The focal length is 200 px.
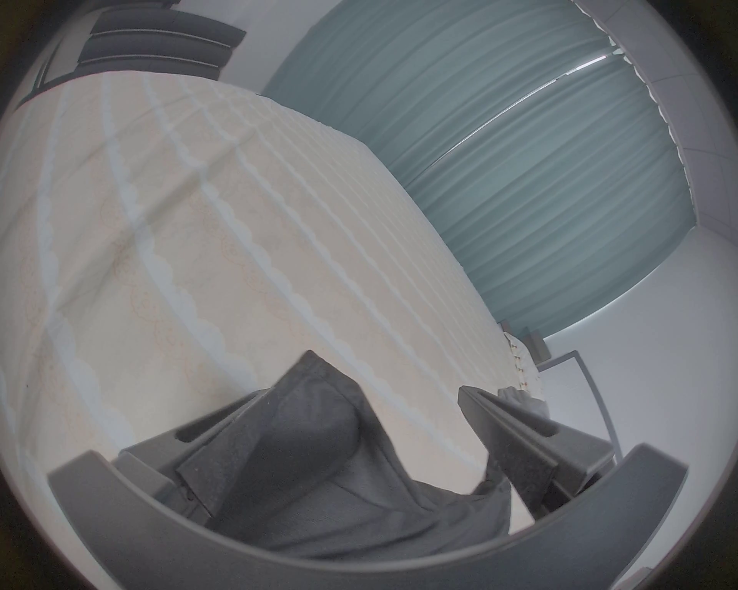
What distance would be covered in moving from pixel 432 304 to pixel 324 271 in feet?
0.86

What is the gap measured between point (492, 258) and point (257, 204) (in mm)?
1511

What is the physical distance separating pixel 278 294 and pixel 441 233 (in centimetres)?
140.1

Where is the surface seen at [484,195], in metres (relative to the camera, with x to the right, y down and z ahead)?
(0.770, -0.657, 1.119)

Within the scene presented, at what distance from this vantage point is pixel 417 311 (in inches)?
12.91

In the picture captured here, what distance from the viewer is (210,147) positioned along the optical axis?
0.16 m

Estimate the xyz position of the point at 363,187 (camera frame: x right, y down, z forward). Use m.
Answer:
(-0.013, -0.272, 0.466)

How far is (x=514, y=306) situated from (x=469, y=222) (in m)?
0.78

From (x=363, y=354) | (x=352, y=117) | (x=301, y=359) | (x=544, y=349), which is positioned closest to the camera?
(x=301, y=359)

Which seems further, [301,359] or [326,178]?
[326,178]

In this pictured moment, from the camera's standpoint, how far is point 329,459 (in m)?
0.11

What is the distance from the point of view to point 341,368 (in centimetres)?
16.4

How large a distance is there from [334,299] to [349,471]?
0.15 m

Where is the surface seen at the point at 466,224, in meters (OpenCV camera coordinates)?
(0.683, -0.485, 1.250)

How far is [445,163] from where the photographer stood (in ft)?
3.64

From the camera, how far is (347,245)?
268 millimetres

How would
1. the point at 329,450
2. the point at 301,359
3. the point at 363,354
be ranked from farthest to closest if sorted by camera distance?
the point at 363,354 → the point at 301,359 → the point at 329,450

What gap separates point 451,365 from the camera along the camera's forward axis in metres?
0.33

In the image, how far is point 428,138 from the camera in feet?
3.48

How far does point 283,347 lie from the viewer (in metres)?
0.14

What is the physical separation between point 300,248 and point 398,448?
22.2 cm

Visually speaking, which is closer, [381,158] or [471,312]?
[471,312]

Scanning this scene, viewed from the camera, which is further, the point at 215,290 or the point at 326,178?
the point at 326,178
